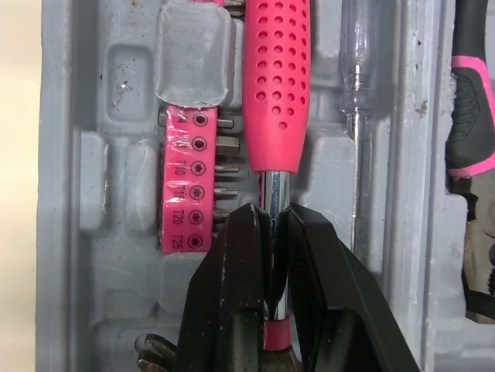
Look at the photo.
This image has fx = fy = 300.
<question>Can you estimate how wide the pink bit strip actually is? [cm] Just the number.</question>
<answer>1.6</answer>
<question>Quick question, how long is the pink bit strip? [cm] Just the number.</question>
<answer>4.5</answer>
<question>How far back from the lens is the pink bit strip? [cm] Just the number.</question>
<answer>9.3</answer>
<question>Camera distance of the handle? [cm] Just the number.</question>
<answer>9.3</answer>
